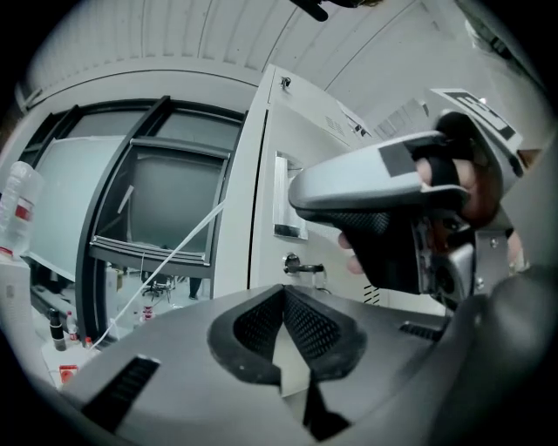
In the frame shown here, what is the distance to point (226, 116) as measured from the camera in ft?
3.816

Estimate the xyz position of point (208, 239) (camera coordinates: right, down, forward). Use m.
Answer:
(-0.436, 0.106, 0.734)

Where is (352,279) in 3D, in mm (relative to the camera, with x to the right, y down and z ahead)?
(115, 93, 186)

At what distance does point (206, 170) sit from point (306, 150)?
988mm

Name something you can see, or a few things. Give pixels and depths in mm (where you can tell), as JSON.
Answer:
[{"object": "key", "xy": [301, 265], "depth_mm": 154}, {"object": "label holder", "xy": [285, 196]}]

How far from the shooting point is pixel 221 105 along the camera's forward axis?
1069 mm

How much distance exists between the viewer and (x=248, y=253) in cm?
13.9

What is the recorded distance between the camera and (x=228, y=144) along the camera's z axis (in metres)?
1.169

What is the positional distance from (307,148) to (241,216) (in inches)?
7.04

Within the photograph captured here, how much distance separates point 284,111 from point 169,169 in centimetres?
103.5

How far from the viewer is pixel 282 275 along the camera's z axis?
0.147 m

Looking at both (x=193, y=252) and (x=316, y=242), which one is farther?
(x=193, y=252)

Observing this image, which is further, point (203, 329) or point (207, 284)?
point (207, 284)

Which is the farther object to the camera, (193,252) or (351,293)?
(193,252)

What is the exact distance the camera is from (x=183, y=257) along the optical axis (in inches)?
24.69

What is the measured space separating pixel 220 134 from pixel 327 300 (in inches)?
61.95

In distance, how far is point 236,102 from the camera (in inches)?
41.87

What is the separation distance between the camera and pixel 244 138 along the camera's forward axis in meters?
0.176
